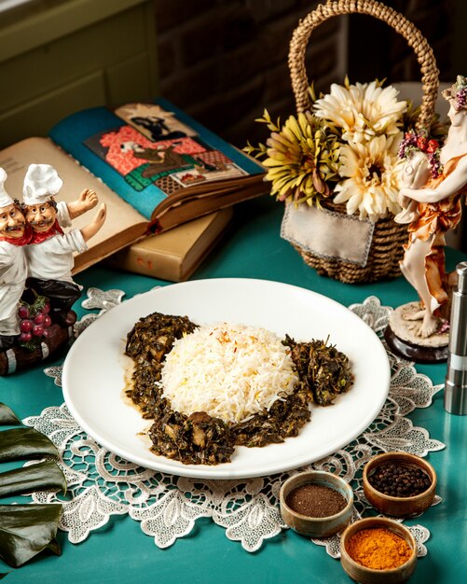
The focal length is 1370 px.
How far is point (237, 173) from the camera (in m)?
1.47
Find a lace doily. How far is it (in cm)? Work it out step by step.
Position in the image: (218, 497)
Edge pixels: (35, 493), (438, 441)
Apparent size = √((438 - 35)² + (493 - 441)²) = 406 px
Real size ≈ 33.5 cm
Depth = focal length · real size / apparent size = 1370 · 33.5 / 406 = 113.0 cm
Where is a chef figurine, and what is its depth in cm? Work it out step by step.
Position in the image: (53, 243)
Edge pixels: (44, 164), (64, 325)
Apparent size = √((64 - 44)² + (325 - 164)²) = 162 px
Real size ≈ 14.3 cm
Depth = focal length · real size / apparent size = 1370 · 14.3 / 162 = 120.9 cm
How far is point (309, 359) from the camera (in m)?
1.22
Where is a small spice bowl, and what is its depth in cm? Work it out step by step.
Position in the image: (317, 521)
Edge pixels: (280, 498), (352, 510)
Apparent size = √((352 - 280)² + (510 - 498)²) = 73 px
Real size ≈ 5.7 cm
Depth = focal length · real size / apparent size = 1370 · 5.7 / 73 = 107.0 cm
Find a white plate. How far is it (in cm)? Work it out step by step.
Position in the image: (233, 306)
Edge pixels: (62, 376), (387, 365)
Apparent size = √((387 - 62)² + (376 - 365)²) = 325 px
Real size ≈ 29.2 cm
Depth = focal length · real size / apparent size = 1370 · 29.2 / 325 = 123.1 cm
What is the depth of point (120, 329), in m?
1.29
